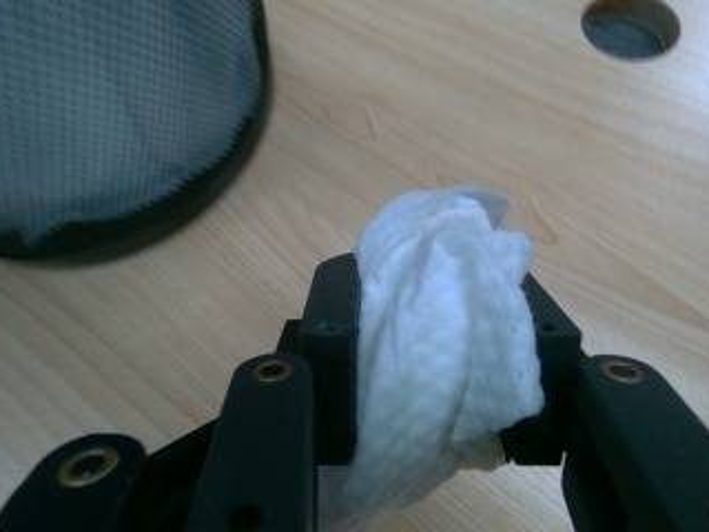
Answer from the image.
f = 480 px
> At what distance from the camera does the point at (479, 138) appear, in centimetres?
Somewhere near 23 centimetres.
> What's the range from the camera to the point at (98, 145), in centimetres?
Around 18 centimetres.
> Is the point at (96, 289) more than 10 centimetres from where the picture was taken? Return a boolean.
true
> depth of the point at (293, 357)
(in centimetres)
Somewhere near 7 centimetres.
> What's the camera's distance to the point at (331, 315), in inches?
Depth: 3 inches.
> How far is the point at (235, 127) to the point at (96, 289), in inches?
It comes to 4 inches.
